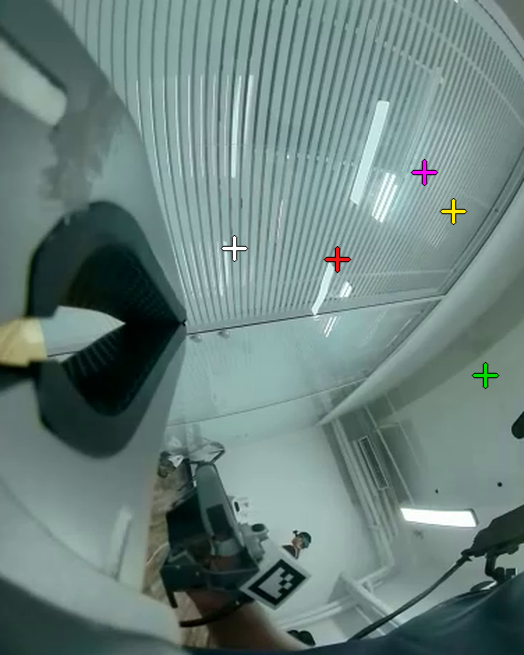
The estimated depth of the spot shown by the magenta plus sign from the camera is four hundred eight millimetres.
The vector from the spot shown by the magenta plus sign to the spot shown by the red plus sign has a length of three hundred ninety-three millimetres.
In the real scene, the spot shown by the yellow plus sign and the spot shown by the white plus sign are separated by eight hundred twenty-seven millimetres, point to point.
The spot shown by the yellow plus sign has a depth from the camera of five hundred twenty-six millimetres.
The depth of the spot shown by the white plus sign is five hundred thirty-nine millimetres.
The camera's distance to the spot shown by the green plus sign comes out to one thousand three hundred sixty-seven millimetres.
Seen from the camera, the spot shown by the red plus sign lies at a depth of six hundred thirty-eight millimetres.
